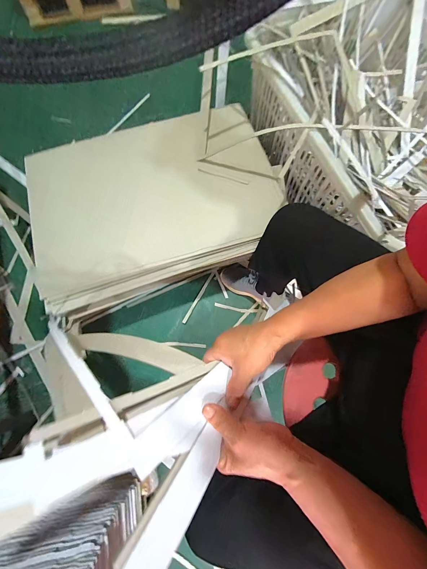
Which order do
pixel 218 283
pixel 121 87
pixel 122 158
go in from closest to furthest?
pixel 122 158 → pixel 218 283 → pixel 121 87

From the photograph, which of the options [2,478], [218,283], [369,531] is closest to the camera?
[2,478]

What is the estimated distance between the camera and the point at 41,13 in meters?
1.250

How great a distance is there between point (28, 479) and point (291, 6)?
1202mm

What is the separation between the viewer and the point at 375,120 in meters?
0.899

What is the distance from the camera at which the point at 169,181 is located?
2.635 feet

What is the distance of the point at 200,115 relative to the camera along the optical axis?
0.843 metres

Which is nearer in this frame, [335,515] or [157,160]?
[335,515]

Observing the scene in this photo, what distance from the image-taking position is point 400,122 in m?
0.851

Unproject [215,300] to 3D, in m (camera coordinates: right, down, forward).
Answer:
(0.007, 0.058, 0.928)

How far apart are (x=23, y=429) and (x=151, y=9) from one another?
78.12 inches

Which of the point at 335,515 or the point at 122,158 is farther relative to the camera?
the point at 122,158

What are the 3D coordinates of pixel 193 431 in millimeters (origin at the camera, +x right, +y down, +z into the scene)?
(-24, 170, 290)

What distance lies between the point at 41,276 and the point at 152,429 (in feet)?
2.093

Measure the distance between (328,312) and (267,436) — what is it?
16.2 cm

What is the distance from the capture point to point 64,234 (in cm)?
76.9

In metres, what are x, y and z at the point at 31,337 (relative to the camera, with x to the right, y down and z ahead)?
(-0.633, 0.185, 0.871)

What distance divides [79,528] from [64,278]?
0.558 meters

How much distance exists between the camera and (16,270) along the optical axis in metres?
0.943

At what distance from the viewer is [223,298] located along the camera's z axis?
930mm

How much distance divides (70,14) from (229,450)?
1971mm

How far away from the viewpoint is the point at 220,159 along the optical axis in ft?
2.597

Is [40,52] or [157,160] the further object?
[40,52]
